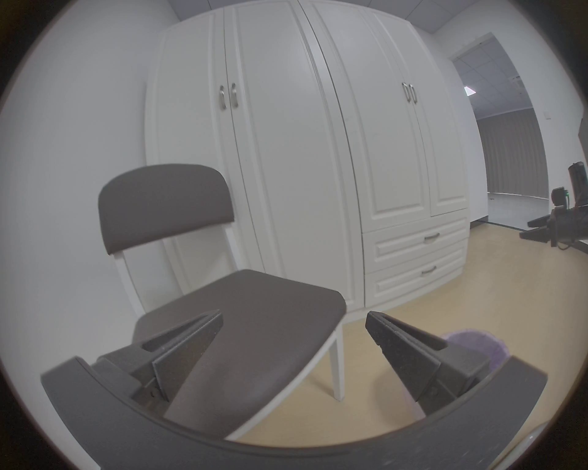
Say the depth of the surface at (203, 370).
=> around 149 mm
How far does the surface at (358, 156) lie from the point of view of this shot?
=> around 529 mm
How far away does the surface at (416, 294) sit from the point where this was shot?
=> around 703 mm
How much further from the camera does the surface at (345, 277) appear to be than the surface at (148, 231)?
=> around 321 mm
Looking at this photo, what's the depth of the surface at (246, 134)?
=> around 483 mm
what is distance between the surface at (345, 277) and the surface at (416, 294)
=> around 492 mm
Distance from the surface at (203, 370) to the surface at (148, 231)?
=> around 343 mm
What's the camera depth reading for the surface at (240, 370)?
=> around 153 mm
